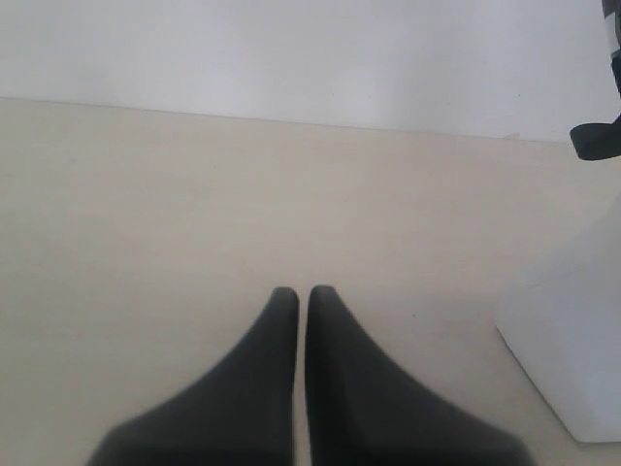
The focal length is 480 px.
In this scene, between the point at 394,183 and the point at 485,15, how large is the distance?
0.862ft

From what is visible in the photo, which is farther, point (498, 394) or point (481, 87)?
point (481, 87)

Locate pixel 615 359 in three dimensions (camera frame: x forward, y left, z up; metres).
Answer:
(0.298, -0.189, -0.091)

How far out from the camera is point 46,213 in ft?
1.532

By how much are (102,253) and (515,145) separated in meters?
0.593

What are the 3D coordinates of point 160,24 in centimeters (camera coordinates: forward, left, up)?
(62.5, 19.2, 24.2)

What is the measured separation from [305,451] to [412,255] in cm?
22.7

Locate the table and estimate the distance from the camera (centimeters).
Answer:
(147,194), 51.1 centimeters

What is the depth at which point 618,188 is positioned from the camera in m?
0.630

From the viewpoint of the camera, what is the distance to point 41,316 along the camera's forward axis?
1.181 feet

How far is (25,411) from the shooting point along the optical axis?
29.6 centimetres

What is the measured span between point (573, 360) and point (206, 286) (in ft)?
0.910

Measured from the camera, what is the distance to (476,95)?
0.699m

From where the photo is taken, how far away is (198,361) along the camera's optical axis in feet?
1.106

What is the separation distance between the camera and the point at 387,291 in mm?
418

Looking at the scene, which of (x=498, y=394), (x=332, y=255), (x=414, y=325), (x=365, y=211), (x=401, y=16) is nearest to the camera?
(x=498, y=394)

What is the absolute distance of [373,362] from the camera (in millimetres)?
80

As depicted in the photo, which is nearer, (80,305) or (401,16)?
(80,305)
